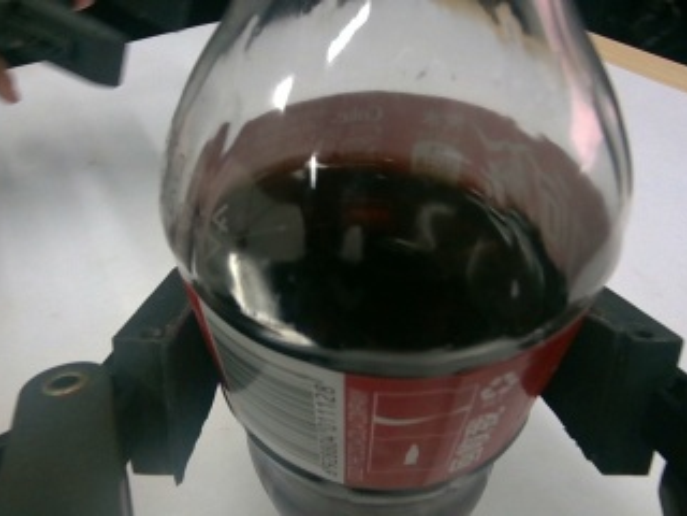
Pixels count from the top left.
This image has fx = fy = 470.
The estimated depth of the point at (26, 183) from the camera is 11.8 in.
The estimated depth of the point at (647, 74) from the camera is 16.3 in.
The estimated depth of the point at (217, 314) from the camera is 2.4 in.
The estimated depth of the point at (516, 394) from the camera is 2.6 in.
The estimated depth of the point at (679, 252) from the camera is 10.2 in.
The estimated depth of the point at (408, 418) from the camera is 2.4 in.
